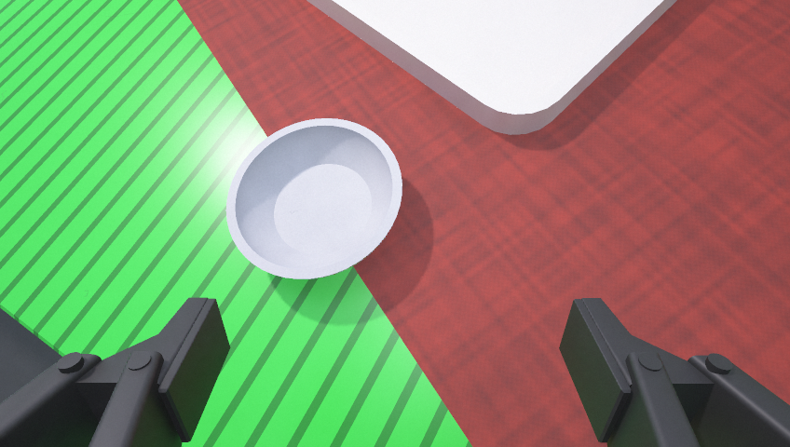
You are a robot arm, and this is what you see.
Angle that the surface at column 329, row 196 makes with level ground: 0 degrees
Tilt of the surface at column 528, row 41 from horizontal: 0 degrees
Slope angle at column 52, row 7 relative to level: 0 degrees
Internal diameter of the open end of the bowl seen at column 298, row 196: 0.07 m
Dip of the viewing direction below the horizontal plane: 65 degrees
